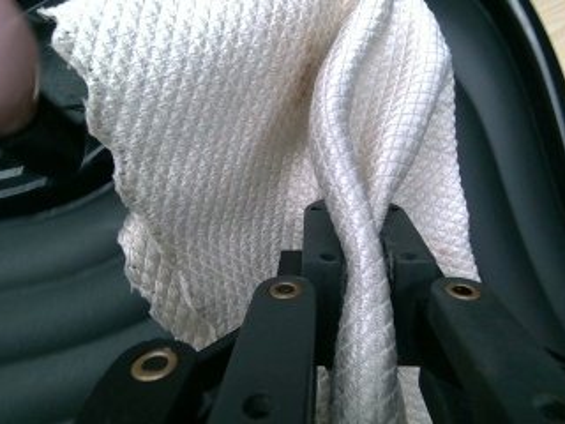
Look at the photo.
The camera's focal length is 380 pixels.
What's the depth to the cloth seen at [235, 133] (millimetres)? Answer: 117 mm from the camera.
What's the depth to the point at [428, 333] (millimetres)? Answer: 72 mm from the camera.
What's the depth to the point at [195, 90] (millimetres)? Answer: 101 mm from the camera.
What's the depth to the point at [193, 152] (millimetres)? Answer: 110 mm from the camera.
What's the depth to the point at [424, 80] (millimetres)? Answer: 111 mm from the camera.
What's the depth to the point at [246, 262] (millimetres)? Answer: 137 mm from the camera.
